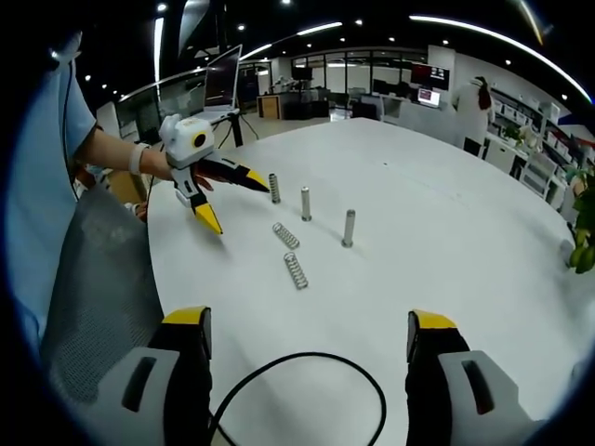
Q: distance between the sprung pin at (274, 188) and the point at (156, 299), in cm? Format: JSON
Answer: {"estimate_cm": 28.7}
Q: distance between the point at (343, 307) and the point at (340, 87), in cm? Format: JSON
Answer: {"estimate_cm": 608.3}
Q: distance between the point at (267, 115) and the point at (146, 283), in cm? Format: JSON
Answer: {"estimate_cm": 544.5}
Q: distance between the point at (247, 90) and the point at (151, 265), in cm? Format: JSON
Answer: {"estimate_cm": 606.8}
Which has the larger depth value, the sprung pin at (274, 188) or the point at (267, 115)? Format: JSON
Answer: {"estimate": "point at (267, 115)"}
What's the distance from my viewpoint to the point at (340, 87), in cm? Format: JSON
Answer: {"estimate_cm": 459.1}
